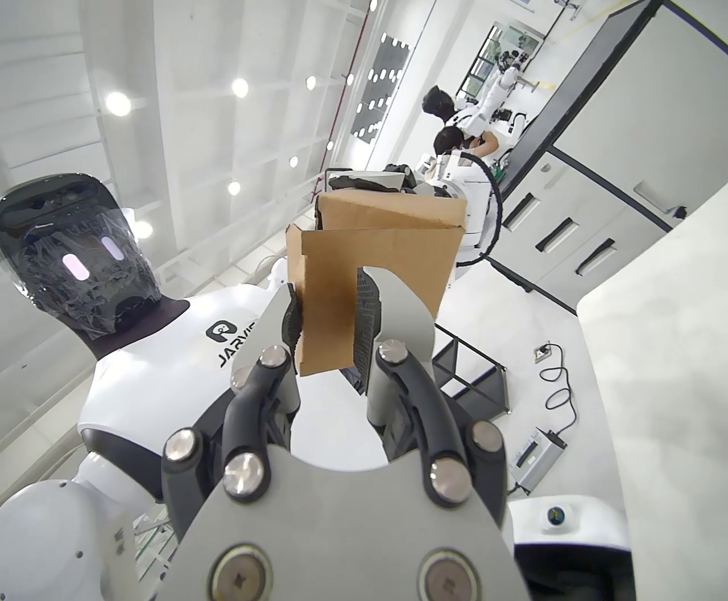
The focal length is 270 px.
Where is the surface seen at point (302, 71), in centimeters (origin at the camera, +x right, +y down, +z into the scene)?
(-92.3, -432.1, 516.4)

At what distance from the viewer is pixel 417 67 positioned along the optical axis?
5.77 m

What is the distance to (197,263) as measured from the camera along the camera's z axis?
497.3 cm

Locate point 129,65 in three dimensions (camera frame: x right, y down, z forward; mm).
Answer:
(-2853, -2975, 3318)

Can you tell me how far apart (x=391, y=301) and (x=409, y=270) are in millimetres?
46

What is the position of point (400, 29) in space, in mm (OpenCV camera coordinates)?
(1107, -5733, 5608)

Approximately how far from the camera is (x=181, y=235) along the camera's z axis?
453.0 centimetres

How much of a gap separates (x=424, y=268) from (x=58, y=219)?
0.45 meters

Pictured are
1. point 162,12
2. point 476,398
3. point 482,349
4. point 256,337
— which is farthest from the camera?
point 162,12

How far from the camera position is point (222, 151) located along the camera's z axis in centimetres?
456.2

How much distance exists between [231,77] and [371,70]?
359.1 cm

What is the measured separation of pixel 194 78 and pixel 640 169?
505.6 cm

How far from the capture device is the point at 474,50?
5.17 m

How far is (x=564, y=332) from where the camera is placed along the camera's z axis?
155.4 centimetres

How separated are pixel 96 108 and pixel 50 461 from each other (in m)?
4.83

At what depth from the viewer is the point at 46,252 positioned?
315 millimetres

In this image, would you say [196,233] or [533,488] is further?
[196,233]

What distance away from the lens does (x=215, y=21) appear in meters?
3.56

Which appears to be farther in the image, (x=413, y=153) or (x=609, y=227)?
(x=413, y=153)

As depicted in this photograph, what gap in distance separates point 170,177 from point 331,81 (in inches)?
163.98

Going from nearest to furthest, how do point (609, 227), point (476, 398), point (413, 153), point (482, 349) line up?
point (609, 227), point (476, 398), point (482, 349), point (413, 153)

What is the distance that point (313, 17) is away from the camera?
476.9 centimetres
